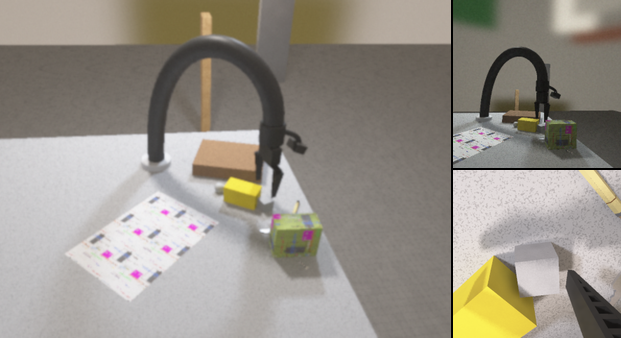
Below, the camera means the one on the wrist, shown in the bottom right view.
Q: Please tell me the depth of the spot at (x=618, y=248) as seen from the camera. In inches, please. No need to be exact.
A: About 7 in.
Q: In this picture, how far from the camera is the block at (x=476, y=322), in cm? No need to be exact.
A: Close to 13 cm.
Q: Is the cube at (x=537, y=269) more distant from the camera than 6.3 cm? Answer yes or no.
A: yes
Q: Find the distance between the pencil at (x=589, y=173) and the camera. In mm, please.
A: 140 mm from the camera.
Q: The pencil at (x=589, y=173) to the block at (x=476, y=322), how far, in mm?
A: 132 mm or so.
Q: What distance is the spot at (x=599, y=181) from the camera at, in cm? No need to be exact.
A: Estimated at 14 cm.
